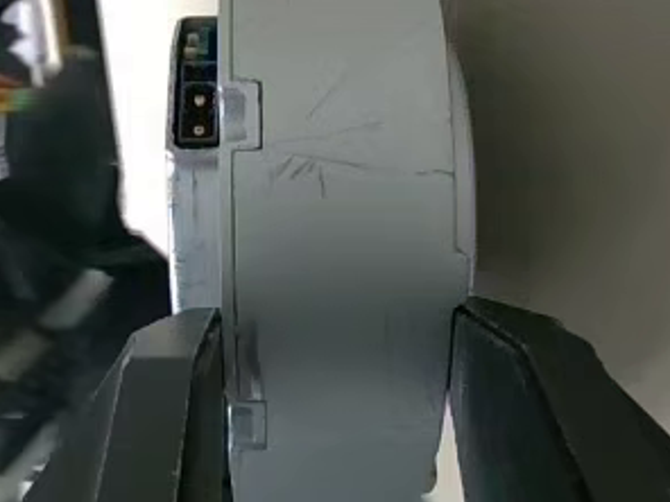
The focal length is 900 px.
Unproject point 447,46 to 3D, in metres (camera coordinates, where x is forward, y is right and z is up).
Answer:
(0.098, 0.012, 0.022)

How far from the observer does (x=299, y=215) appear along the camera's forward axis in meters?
0.09

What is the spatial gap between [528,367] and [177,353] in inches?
1.21

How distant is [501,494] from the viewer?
8.2 cm

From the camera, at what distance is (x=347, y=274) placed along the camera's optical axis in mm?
94

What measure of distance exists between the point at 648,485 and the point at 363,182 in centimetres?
3.9

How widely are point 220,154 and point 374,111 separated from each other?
17 mm

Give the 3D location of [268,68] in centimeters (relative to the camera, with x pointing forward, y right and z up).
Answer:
(9.5, -0.7, 2.0)

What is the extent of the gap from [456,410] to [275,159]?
0.03 meters

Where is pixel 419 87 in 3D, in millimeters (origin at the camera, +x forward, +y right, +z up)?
(95, 9, 17)

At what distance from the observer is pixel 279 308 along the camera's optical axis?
0.10 meters

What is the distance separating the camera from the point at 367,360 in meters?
0.10

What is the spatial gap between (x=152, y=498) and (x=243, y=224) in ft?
0.12

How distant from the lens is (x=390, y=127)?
93 millimetres

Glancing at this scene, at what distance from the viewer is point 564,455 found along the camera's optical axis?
0.233 ft

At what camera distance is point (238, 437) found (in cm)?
10.4

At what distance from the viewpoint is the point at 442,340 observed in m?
0.10
